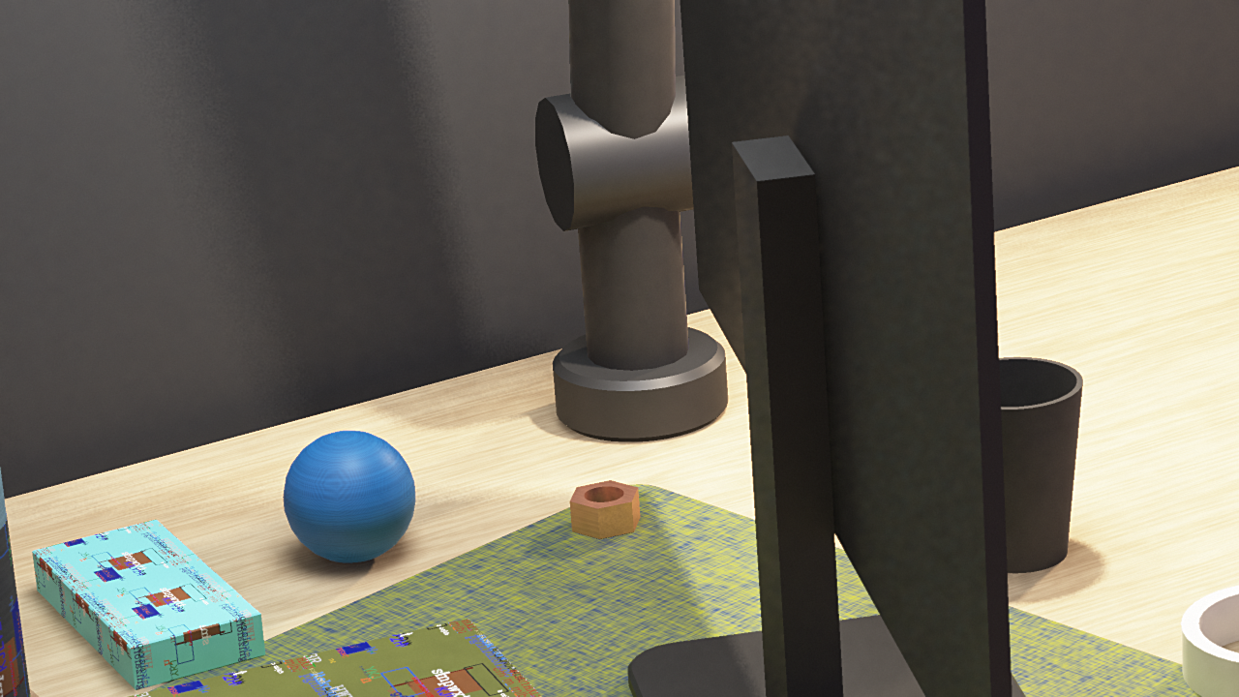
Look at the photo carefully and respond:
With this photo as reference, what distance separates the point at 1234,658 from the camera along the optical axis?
1.88m

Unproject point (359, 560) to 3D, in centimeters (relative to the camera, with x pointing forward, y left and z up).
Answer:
(209.6, 13.0, -10.6)

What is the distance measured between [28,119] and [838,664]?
60.4cm

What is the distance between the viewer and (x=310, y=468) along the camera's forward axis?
207.9 centimetres

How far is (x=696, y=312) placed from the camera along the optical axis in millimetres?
2450

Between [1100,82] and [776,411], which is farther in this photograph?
[1100,82]

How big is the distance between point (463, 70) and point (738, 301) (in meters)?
0.38

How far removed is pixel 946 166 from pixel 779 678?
40.8 centimetres

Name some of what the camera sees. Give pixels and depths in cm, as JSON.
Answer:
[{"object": "ball", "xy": [349, 496], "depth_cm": 207.0}, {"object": "nut", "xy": [605, 509], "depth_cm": 211.0}]

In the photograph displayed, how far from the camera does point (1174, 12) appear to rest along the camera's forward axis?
256.7cm

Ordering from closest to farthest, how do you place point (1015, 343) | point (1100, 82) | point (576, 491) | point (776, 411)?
point (776, 411) < point (576, 491) < point (1015, 343) < point (1100, 82)

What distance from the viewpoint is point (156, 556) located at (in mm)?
2075

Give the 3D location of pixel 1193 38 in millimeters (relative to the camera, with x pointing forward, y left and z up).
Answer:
(2581, -355, 191)

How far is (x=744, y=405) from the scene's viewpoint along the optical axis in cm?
227.2

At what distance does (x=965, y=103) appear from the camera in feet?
4.80

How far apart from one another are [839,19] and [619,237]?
1.808 ft

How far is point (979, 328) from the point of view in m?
1.49

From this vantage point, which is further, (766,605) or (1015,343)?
(1015,343)
